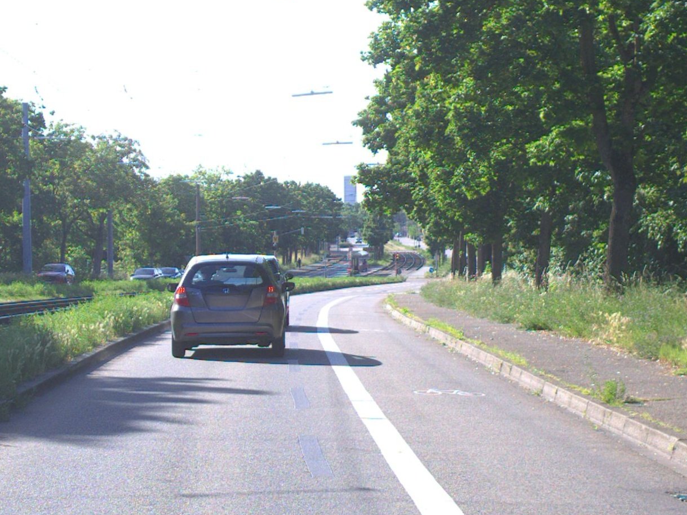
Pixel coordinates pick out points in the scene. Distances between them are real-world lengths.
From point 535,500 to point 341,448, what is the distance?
3.15 m

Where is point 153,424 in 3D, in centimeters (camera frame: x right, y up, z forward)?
(-165, -144, 1671)

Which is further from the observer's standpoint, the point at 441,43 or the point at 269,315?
the point at 441,43

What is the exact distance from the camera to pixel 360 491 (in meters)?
12.2

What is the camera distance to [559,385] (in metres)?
21.9

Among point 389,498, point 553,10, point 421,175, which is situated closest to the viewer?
point 389,498

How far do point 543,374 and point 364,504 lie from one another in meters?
12.1

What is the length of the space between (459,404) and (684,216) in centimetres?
3053

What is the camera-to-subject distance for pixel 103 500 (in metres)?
11.6

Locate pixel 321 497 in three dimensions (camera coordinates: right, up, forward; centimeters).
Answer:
(-13, -147, 1186)

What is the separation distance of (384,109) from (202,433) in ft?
183

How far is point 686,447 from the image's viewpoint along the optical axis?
1507 cm

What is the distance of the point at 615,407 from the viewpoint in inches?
722

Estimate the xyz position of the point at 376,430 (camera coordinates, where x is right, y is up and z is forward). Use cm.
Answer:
(28, -146, 1638)

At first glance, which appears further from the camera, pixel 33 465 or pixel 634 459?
pixel 634 459

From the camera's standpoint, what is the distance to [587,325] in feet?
108

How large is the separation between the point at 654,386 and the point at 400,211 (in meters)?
51.7

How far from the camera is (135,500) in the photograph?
11720 millimetres

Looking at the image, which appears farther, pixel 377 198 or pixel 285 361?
pixel 377 198

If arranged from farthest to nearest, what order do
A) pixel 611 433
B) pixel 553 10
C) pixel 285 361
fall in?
1. pixel 553 10
2. pixel 285 361
3. pixel 611 433

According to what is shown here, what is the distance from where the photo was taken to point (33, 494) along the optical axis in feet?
39.2

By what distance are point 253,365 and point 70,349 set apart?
10.4 ft

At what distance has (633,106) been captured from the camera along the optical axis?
3617cm
